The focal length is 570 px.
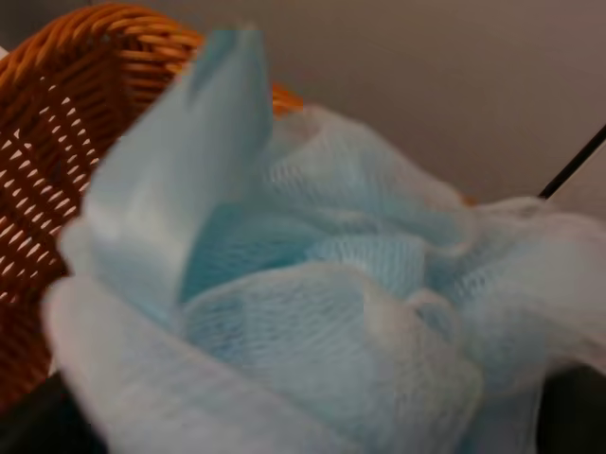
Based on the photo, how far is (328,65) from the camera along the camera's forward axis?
16.74 inches

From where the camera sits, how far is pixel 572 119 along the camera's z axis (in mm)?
359

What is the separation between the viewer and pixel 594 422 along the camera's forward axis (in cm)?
10.1

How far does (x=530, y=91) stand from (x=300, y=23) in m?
0.166

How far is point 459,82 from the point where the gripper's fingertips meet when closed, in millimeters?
309

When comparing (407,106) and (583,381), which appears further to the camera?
(407,106)

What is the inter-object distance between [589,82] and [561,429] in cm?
28.6

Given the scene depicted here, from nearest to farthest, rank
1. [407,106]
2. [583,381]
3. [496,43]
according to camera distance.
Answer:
[583,381] < [496,43] < [407,106]

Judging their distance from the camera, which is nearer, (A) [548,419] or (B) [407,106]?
(A) [548,419]

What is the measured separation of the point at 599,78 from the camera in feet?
1.098

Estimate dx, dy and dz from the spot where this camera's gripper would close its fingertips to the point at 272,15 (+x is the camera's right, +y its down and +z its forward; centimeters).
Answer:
(-2.6, -18.9, 30.2)

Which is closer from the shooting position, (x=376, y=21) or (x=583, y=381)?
(x=583, y=381)

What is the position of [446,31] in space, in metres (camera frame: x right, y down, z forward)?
(0.092, -0.126, 0.362)

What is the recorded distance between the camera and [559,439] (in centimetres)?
11.3

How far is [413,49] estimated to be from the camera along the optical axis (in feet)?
1.254

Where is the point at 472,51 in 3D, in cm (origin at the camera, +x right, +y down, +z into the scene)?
(10.8, -11.3, 36.3)

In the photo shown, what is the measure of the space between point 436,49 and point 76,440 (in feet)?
1.112

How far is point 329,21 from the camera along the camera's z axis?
1.314ft

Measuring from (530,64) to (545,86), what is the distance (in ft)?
0.055

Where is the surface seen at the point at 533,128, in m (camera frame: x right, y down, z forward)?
(0.152, -0.067, 0.377)

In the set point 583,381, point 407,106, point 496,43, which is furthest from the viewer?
point 407,106

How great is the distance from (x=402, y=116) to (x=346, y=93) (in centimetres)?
4.7

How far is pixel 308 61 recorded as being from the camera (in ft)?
1.418

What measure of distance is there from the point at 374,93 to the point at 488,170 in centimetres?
10.0

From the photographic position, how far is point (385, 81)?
40.9 centimetres
